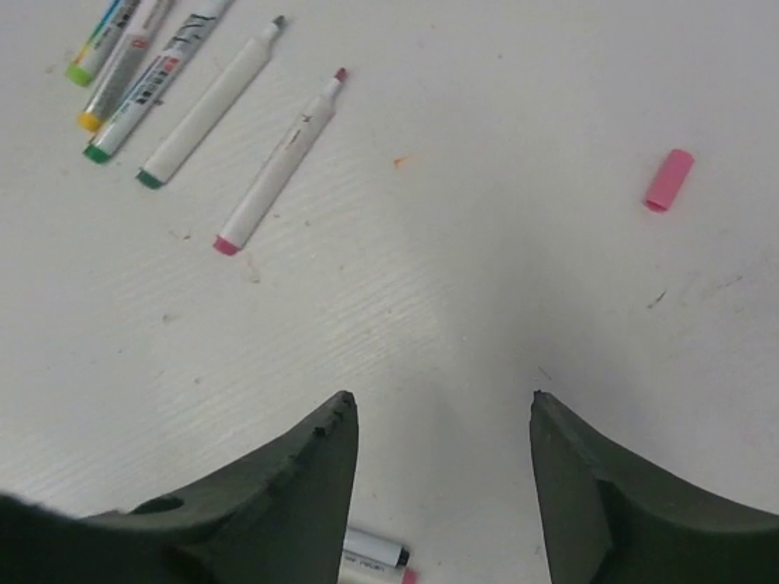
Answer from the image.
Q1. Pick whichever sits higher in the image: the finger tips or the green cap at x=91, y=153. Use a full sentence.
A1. In the image, the green cap at x=91, y=153 appears higher than the finger tips.

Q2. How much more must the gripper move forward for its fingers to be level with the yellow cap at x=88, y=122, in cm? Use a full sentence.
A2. The remaining forward travel before the fingers are even with the yellow cap at x=88, y=122 is 17.8 cm.

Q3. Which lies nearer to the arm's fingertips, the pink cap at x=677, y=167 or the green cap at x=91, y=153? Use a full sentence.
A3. The jaws are nearer to one of the pink cap at x=677, y=167 and the green cap at x=91, y=153, namely the pink cap.

